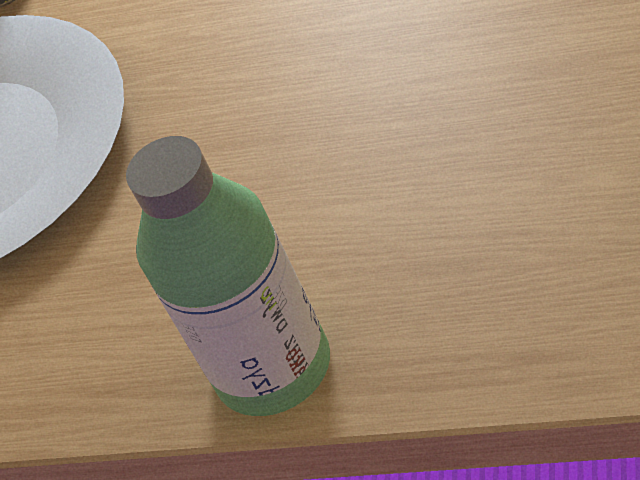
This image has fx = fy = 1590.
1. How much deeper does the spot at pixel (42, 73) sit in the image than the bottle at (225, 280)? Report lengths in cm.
24.1 cm
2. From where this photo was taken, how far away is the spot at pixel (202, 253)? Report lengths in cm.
59.9 cm
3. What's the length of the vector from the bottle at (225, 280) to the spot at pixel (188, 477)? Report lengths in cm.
12.2 cm
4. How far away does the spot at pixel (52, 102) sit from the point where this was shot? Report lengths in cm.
83.4 cm
